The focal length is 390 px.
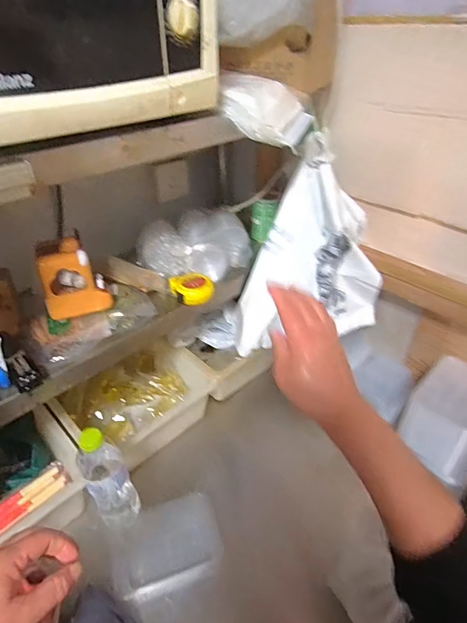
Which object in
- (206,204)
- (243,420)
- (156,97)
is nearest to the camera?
(156,97)

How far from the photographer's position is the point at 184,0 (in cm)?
43.2

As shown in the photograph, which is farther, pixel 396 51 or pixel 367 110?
pixel 367 110

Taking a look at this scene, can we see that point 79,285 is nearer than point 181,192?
Yes

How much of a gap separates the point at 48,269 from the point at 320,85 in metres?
0.539

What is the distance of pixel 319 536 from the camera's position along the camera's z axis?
63.7cm

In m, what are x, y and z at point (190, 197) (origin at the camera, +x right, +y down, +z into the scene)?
(-0.104, -0.277, 0.941)

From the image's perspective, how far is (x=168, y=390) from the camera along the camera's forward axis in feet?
2.815

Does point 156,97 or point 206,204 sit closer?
point 156,97

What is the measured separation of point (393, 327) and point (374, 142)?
0.414 meters

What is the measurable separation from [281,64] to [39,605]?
2.318 feet

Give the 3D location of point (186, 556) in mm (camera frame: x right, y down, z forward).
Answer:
(-76, 395, 627)

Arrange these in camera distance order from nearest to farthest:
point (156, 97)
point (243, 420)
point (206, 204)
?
point (156, 97) < point (243, 420) < point (206, 204)

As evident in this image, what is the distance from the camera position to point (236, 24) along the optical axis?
556mm

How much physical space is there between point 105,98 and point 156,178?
1.598 ft

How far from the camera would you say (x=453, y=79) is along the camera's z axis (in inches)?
22.94

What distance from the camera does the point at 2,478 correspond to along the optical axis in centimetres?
66.0

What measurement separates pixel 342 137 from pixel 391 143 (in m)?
0.088

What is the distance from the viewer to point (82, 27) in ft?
1.716

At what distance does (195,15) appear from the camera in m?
0.449

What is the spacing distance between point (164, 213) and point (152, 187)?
0.228ft

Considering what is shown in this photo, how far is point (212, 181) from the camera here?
0.934 m

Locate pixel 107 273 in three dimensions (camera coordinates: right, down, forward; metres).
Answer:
(-0.227, -0.068, 0.700)
